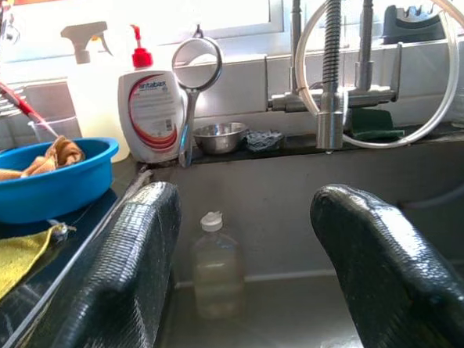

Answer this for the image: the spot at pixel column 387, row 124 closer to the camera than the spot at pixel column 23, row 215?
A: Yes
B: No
B
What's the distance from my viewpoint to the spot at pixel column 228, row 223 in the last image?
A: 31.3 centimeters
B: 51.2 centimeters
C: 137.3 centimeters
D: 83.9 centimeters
B
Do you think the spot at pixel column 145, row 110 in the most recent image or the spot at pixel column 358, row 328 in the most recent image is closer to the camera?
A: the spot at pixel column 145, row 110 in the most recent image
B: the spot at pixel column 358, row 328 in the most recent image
B
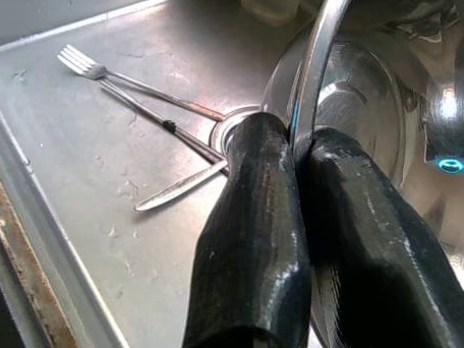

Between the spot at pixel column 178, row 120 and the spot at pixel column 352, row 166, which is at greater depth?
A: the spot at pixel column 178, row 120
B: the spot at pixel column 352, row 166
A
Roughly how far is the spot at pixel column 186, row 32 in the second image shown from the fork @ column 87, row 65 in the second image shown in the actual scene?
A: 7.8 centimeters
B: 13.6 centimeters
B
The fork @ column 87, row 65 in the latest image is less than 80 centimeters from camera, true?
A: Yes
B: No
A
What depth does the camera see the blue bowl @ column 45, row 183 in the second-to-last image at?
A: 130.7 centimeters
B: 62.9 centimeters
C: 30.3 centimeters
C
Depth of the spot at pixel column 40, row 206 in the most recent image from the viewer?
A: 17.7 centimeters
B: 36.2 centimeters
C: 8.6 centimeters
B
